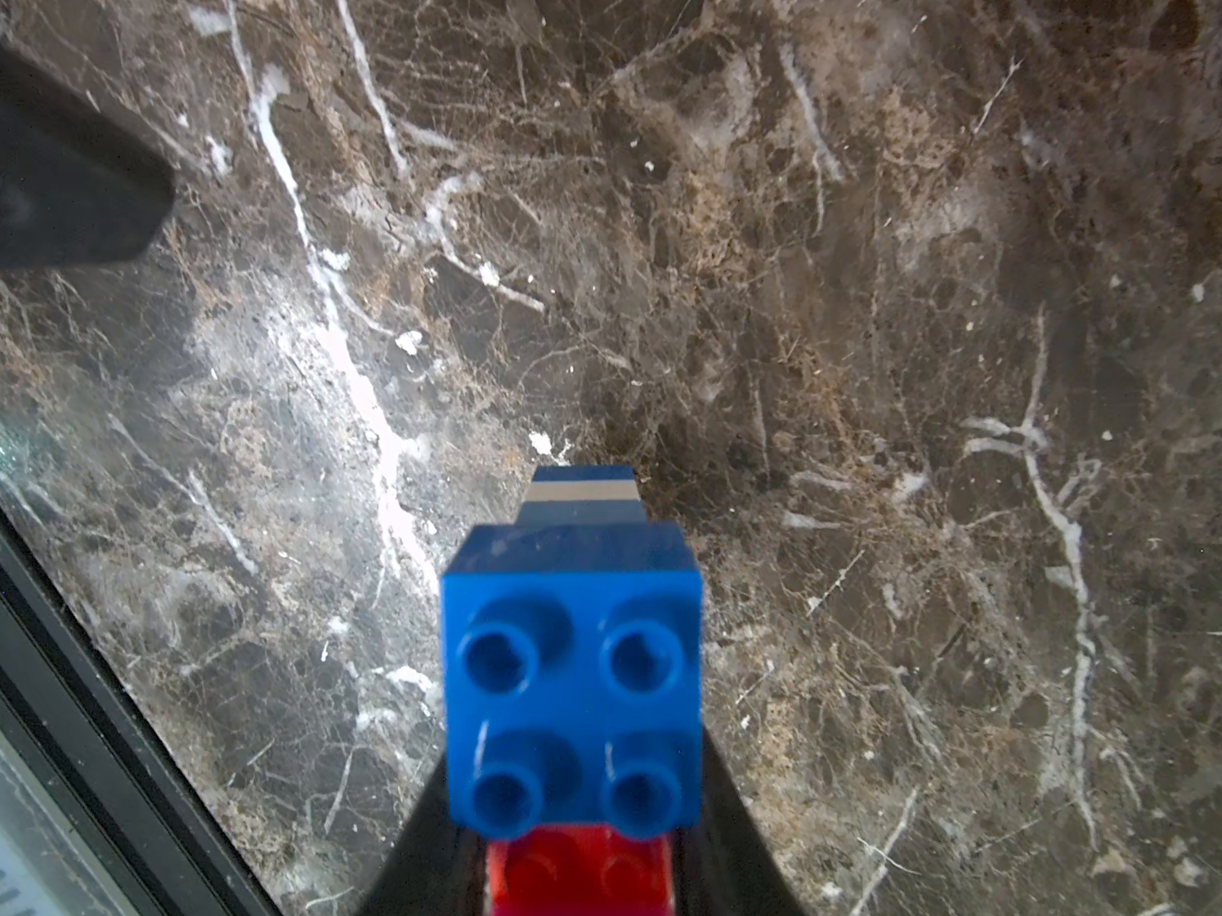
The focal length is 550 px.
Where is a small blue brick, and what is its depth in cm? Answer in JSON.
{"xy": [567, 604], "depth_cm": 6.5}
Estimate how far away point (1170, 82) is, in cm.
19.2
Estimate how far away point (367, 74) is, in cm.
19.8
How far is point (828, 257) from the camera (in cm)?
20.6
